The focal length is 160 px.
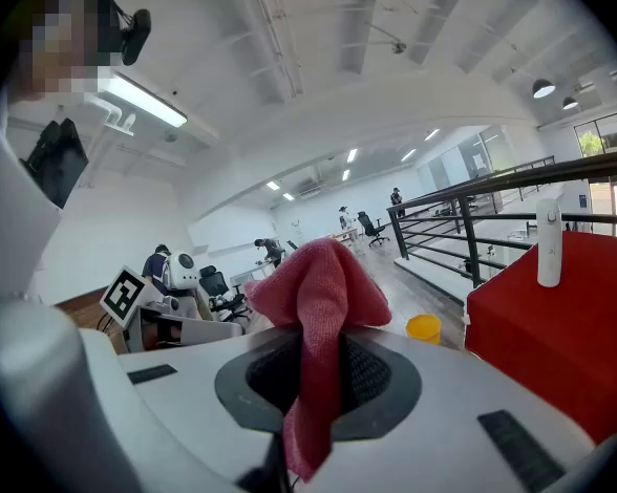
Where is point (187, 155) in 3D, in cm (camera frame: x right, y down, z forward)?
(-237.6, -172.6, 243.3)

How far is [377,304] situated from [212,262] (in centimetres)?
387.1

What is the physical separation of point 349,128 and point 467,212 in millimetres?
2192

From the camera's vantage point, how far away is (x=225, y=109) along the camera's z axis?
1922mm

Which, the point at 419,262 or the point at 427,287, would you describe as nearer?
the point at 427,287

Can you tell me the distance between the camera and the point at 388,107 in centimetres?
199.3

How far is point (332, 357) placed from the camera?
7.7 centimetres

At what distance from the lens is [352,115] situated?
2.10m

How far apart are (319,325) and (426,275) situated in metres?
2.12

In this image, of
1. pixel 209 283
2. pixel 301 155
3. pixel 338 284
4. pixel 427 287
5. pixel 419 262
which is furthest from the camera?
pixel 209 283

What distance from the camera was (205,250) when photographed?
121.03 inches

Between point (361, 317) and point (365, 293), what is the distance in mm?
18

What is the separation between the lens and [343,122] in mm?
2141

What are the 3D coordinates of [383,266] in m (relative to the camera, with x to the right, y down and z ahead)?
(1.369, 0.381, 2.698)

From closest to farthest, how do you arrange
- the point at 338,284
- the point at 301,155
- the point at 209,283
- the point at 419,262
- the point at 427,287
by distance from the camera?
the point at 338,284 < the point at 427,287 < the point at 419,262 < the point at 301,155 < the point at 209,283

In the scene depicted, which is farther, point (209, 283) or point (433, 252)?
point (209, 283)

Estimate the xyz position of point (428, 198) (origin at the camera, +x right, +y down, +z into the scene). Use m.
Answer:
(1.122, -0.451, 1.215)

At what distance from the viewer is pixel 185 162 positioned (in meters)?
2.48

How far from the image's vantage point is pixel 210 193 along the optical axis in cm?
258.8

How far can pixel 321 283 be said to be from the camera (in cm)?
8.8

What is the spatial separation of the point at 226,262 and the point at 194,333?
409.9 centimetres

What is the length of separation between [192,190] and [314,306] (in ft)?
11.69

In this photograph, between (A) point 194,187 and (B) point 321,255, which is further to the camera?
(A) point 194,187
